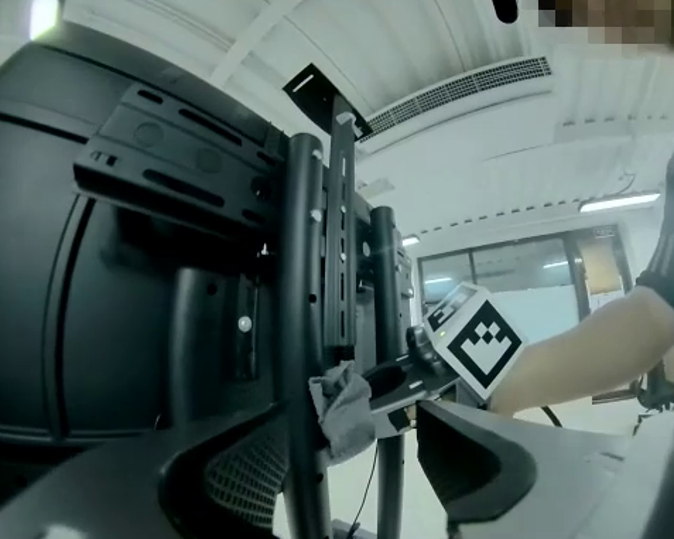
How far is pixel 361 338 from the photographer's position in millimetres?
437

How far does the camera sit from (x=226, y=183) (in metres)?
0.21

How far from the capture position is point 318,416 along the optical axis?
16.8 centimetres

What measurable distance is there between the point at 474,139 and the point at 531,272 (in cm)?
272.0

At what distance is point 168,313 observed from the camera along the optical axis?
0.659ft

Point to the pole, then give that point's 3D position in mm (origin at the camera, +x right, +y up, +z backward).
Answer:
(304, 369), at (-31, -92, -183)

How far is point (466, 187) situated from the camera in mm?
2340

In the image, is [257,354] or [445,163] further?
[445,163]

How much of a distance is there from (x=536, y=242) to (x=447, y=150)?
9.081 ft

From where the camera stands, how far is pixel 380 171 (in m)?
1.80

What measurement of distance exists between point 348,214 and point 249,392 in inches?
12.54

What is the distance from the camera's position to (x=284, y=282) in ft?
0.68

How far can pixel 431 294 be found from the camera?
3.65 metres

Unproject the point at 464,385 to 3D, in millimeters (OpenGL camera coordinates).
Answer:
(99, -88, -133)

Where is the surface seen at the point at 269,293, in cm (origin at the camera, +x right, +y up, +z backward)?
(-9.0, -3.0, -27.5)

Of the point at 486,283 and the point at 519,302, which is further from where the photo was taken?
the point at 486,283

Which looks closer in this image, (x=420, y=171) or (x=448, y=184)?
(x=420, y=171)

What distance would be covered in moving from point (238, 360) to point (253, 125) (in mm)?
427

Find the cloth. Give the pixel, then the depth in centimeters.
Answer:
(345, 409), 15.9 centimeters
